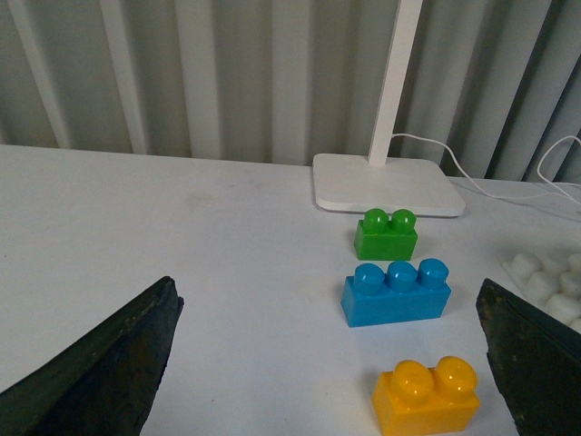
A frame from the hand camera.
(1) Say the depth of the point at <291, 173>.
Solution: I'd estimate 605 millimetres.
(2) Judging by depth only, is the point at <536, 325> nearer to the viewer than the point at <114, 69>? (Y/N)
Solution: Y
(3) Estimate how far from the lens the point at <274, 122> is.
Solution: I'd estimate 656 millimetres.
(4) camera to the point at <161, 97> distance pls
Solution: The point at <161, 97> sits about 659 millimetres away.
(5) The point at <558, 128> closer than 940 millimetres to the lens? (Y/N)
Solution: Y
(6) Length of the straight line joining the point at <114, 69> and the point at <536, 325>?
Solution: About 695 millimetres, straight-line.
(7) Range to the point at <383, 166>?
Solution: The point at <383, 166> sits about 599 millimetres away.
